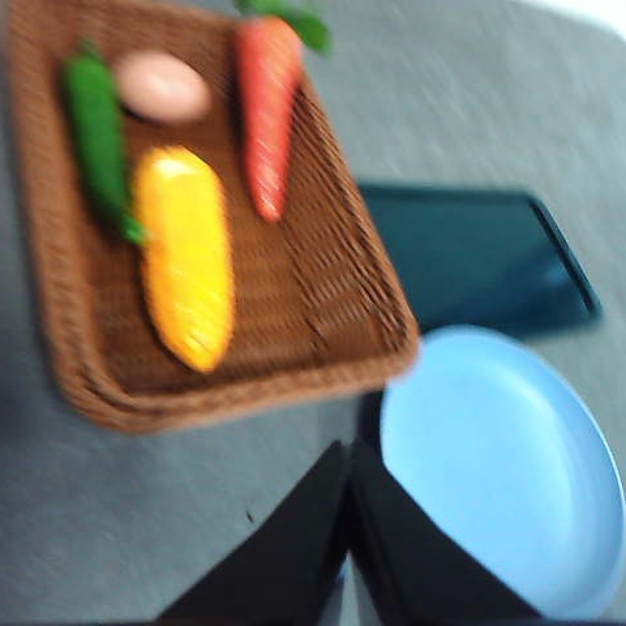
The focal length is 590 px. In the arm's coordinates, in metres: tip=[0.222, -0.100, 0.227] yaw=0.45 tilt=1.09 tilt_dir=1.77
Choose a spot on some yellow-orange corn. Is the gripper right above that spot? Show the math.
Yellow-orange corn: pixel (187, 256)
Where the gripper would land: below the picture
Offset right in the picture: about -0.031 m
Offset up in the picture: about 0.171 m
Picture right, in the arm's axes = (cos(yaw), sin(yaw)) = (cos(0.45), sin(0.45)) = (0.900, 0.435)
Picture up, in the arm's axes = (-sin(yaw), cos(yaw)) = (-0.435, 0.900)
Move = offset right * picture right + offset up * picture up = -0.031 * (0.900, 0.435) + 0.171 * (-0.435, 0.900) = (-0.102, 0.140) m
Target = tip + move = (0.222, -0.100) + (-0.102, 0.140) = (0.120, 0.040) m
Length of the move = sqrt((-0.102)^2 + 0.140^2) = 0.173 m
Lined up (within 0.02 m)? 0.173 >= 0.02, so no
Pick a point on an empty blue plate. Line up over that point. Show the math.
Empty blue plate: pixel (502, 463)
Where the gripper would land: below the picture
Offset right in the picture: about 0.217 m
Offset up in the picture: about 0.126 m
Picture right, in the arm's axes = (cos(yaw), sin(yaw)) = (cos(0.45), sin(0.45)) = (0.900, 0.435)
Picture up, in the arm's axes = (-sin(yaw), cos(yaw)) = (-0.435, 0.900)
Move = offset right * picture right + offset up * picture up = 0.217 * (0.900, 0.435) + 0.126 * (-0.435, 0.900) = (0.140, 0.208) m
Target = tip + move = (0.222, -0.100) + (0.140, 0.208) = (0.362, 0.108) m
Length of the move = sqrt(0.140^2 + 0.208^2) = 0.251 m
Lined up before the move (within 0.02 m)? 0.251 >= 0.02, so no
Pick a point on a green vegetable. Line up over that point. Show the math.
Green vegetable: pixel (98, 137)
Where the gripper would land: below the picture
Offset right in the picture: about -0.094 m
Offset up in the picture: about 0.250 m
Picture right, in the arm's axes = (cos(yaw), sin(yaw)) = (cos(0.45), sin(0.45)) = (0.900, 0.435)
Picture up, in the arm's axes = (-sin(yaw), cos(yaw)) = (-0.435, 0.900)
Move = offset right * picture right + offset up * picture up = -0.094 * (0.900, 0.435) + 0.250 * (-0.435, 0.900) = (-0.193, 0.184) m
Target = tip + move = (0.222, -0.100) + (-0.193, 0.184) = (0.029, 0.084) m
Length of the move = sqrt((-0.193)^2 + 0.184^2) = 0.267 m
Lined up before the move (within 0.02 m)? 0.267 >= 0.02, so no
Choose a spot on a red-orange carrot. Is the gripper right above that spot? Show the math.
Red-orange carrot: pixel (266, 112)
Where the gripper would land: below the picture
Offset right in the picture: about 0.000 m
Offset up in the picture: about 0.314 m
Picture right, in the arm's axes = (cos(yaw), sin(yaw)) = (cos(0.45), sin(0.45)) = (0.900, 0.435)
Picture up, in the arm's axes = (-sin(yaw), cos(yaw)) = (-0.435, 0.900)
Move = offset right * picture right + offset up * picture up = 0.000 * (0.900, 0.435) + 0.314 * (-0.435, 0.900) = (-0.137, 0.283) m
Target = tip + move = (0.222, -0.100) + (-0.137, 0.283) = (0.085, 0.183) m
Length of the move = sqrt((-0.137)^2 + 0.283^2) = 0.314 m
Lined up (within 0.02 m)? 0.314 >= 0.02, so no
